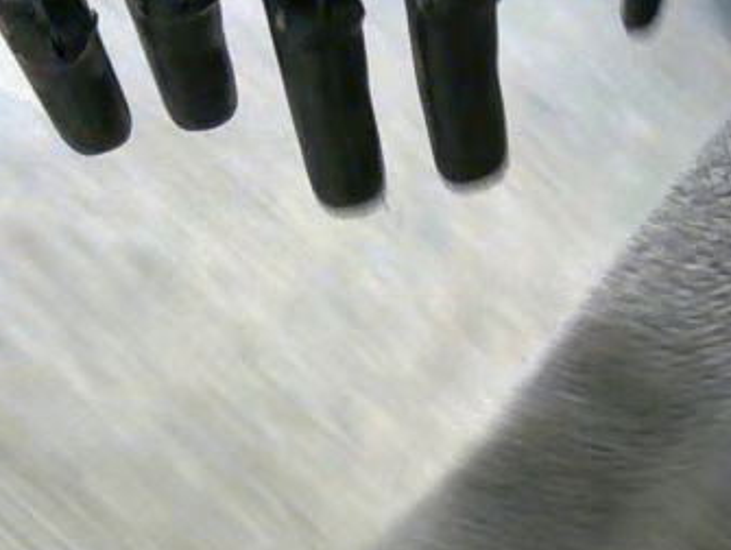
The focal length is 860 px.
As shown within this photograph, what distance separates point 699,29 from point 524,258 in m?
0.585

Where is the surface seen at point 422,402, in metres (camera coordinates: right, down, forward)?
(0.051, 0.115, 0.760)

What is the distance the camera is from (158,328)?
691mm

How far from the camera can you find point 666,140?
1094 mm

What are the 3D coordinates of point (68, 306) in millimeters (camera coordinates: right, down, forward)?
(-221, 26, 670)

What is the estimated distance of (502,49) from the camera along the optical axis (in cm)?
102.9

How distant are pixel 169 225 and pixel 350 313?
0.555ft

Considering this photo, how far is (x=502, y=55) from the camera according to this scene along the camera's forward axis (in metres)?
1.023

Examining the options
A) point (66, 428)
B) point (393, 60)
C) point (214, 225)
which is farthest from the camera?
point (393, 60)

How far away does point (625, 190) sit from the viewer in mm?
1013

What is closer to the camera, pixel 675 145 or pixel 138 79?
pixel 138 79

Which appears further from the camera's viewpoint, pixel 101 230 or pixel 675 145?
pixel 675 145

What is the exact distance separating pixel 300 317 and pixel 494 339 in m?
0.199

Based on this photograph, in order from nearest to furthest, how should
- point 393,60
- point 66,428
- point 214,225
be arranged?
point 66,428 → point 214,225 → point 393,60

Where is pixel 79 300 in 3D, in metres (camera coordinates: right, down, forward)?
(-0.215, 0.021, 0.676)

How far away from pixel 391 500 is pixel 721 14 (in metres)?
0.980

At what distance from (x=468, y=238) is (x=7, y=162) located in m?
0.418

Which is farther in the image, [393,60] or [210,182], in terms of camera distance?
[393,60]

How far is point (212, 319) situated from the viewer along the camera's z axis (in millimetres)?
714

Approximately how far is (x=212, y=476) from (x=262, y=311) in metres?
0.152

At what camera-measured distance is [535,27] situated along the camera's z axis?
1076 mm

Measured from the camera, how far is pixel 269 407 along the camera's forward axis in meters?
0.698

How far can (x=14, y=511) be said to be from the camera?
0.587 meters
